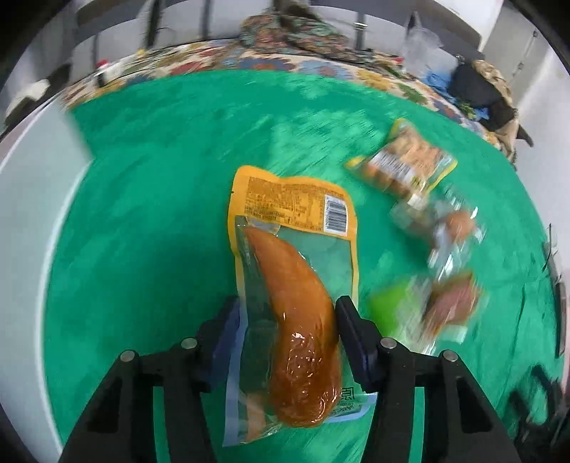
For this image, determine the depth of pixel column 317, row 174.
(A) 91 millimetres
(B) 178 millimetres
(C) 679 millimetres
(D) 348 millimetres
B
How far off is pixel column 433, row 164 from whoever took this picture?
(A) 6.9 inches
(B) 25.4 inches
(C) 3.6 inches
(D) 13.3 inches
A
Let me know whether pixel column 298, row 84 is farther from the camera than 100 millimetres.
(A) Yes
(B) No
A
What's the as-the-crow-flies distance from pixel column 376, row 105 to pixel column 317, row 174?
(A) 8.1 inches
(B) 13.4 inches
A
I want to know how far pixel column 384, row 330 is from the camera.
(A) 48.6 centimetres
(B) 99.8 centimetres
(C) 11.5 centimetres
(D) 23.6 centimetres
C
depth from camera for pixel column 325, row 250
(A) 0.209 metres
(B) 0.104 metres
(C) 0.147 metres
C
